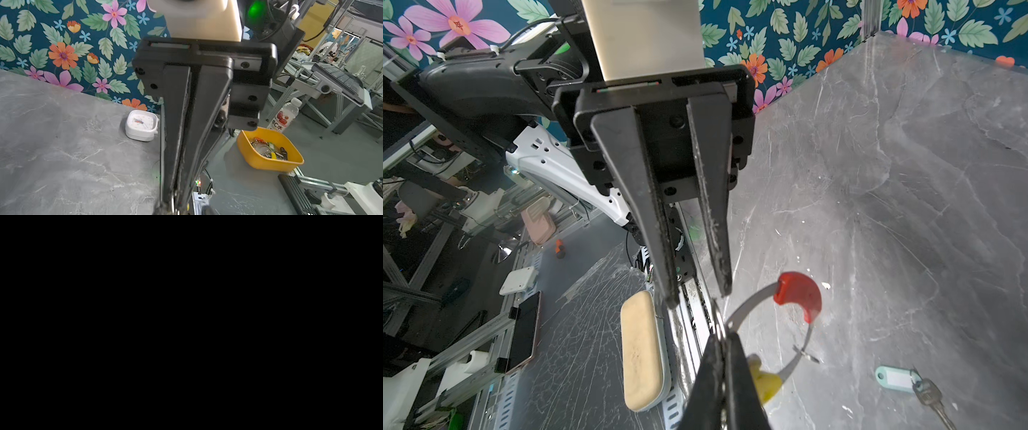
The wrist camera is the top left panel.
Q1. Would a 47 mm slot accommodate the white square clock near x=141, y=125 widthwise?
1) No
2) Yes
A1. 1) No

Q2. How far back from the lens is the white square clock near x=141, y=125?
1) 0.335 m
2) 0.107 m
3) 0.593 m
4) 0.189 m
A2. 3) 0.593 m

